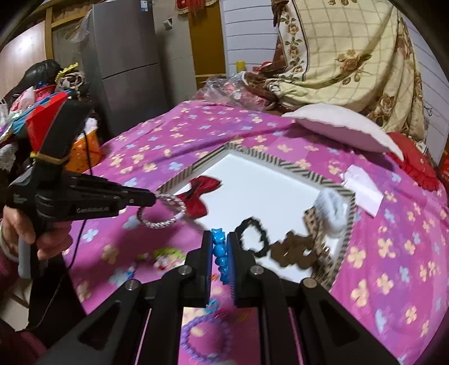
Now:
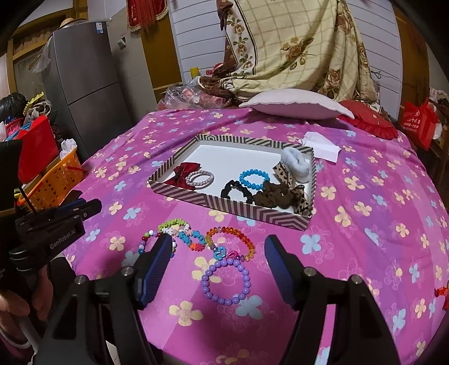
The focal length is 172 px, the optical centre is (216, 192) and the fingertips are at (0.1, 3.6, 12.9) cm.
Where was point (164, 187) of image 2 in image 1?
[171, 205]
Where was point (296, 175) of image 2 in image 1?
[329, 228]
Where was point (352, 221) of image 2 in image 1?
[369, 299]
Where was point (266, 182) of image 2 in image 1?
[290, 234]
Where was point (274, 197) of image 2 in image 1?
[293, 254]
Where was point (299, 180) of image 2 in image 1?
[330, 234]
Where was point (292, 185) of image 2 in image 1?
[320, 242]
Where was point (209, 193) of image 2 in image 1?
[221, 225]
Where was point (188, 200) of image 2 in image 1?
[195, 227]
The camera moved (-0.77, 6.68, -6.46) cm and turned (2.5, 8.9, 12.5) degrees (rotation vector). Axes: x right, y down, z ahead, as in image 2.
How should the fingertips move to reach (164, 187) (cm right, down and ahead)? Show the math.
Same point in image 1: (171, 205)
Lens distortion: small
Without the rotation = (171, 205) rotated by (-2.5, -8.9, -12.5) degrees = (146, 226)
Shift in y = 226 - 187 = 39 px
Pixels from centre = 226 - 192 = 34 px
Depth = (focal length * move down - pixels from centre * move ahead) / shift = (172 * 6.68 - 34 * (-6.46)) / 39 = (1148.96 - (-219.64)) / 39 = 1368.6 / 39 = 35.1 cm
Right of the camera ~ -11.1 cm
Down from the camera ~ -0.9 cm
From the fingertips = (right, down, depth) - fingertips = (-11.1, -0.9, 35.1) - (0.1, 3.6, 12.9) = (-11.2, -4.5, 22.2) cm
Between the fingers? no
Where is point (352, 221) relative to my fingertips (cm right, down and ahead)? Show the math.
Same point in image 1: (369, 299)
Lens distortion: too large to triangulate
Estimated depth ~ 23.1 cm
Right of the camera ~ 24.2 cm
Down from the camera ~ 5.1 cm
From the fingertips = (right, down, depth) - fingertips = (24.2, 5.1, 23.1) - (0.1, 3.6, 12.9) = (24.1, 1.5, 10.2) cm
Between the fingers? no
